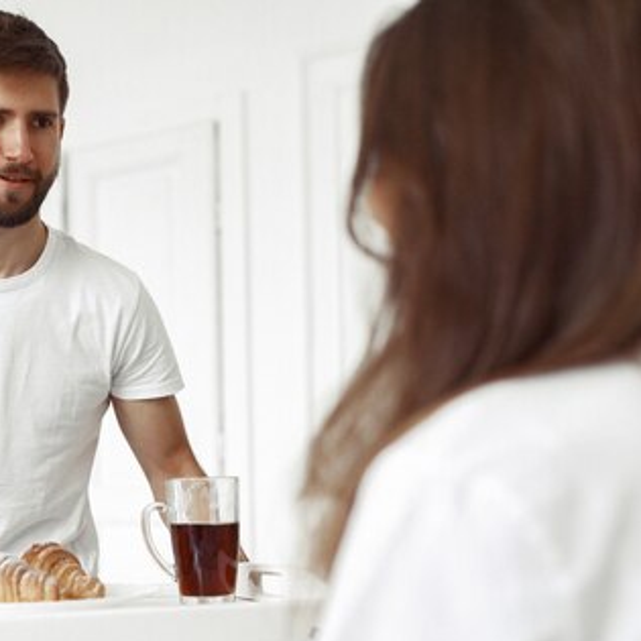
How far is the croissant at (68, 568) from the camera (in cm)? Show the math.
Edges: (35, 543), (96, 598)
Real size ≈ 8.5 cm
Apparent size = √((96 - 35)² + (598 - 543)²) = 82 px
Focal length ≈ 1480 px
Depth = focal length · real size / apparent size = 1480 · 8.5 / 82 = 153.4 cm
